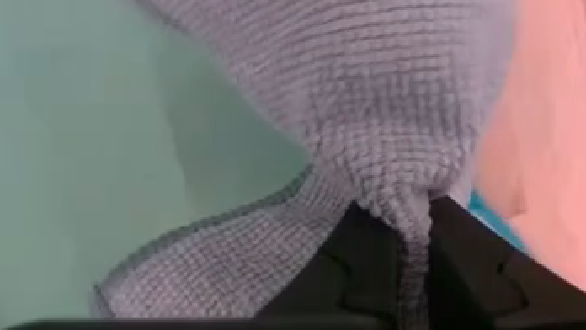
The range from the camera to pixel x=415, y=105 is 0.090 metres.
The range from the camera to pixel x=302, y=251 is 0.111 metres.
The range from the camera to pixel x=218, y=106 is 0.221 metres.
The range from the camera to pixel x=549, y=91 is 0.229 metres.
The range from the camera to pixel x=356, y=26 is 0.091 metres.
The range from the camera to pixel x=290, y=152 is 0.224 metres.
